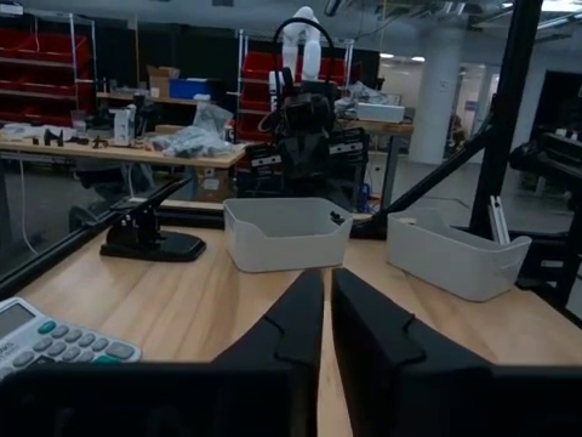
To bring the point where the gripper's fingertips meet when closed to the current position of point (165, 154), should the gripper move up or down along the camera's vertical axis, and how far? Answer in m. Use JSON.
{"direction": "up", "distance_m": 0.339}

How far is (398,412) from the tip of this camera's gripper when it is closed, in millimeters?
50

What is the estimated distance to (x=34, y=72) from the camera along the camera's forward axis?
4405mm

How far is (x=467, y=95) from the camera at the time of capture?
4.918 metres

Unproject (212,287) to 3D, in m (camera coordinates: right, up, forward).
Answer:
(-0.108, -0.095, 0.543)

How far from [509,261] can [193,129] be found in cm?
192.7

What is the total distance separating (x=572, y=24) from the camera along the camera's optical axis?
181.73 inches

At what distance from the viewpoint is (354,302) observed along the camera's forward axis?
8.3 cm

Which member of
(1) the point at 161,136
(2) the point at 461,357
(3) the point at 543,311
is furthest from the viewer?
(1) the point at 161,136

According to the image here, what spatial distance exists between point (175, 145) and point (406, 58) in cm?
383.1

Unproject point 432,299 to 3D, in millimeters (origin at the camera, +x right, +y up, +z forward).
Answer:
(204, -116, 561)

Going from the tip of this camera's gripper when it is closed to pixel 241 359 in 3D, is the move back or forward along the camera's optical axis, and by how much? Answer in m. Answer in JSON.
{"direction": "back", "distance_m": 0.050}

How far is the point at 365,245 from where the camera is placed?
0.755 m

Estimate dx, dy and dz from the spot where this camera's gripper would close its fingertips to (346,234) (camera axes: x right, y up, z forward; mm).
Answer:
(77, -6, 521)

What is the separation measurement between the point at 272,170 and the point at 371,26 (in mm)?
4756

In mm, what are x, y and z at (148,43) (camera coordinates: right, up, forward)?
(-1757, 2162, 4863)

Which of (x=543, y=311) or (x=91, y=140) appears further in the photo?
(x=91, y=140)

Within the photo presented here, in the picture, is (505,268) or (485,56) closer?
(505,268)

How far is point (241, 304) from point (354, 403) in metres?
0.433

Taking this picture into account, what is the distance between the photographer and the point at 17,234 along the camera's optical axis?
105.13 inches

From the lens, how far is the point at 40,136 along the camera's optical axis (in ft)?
7.161

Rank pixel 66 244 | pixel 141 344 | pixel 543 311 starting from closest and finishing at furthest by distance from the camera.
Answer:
pixel 141 344 → pixel 543 311 → pixel 66 244

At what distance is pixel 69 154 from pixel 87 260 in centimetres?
164.3

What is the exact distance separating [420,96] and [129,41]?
12.015ft

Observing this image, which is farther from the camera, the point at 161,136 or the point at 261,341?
the point at 161,136

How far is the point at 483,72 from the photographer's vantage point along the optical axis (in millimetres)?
4833

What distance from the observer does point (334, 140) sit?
1.949 ft
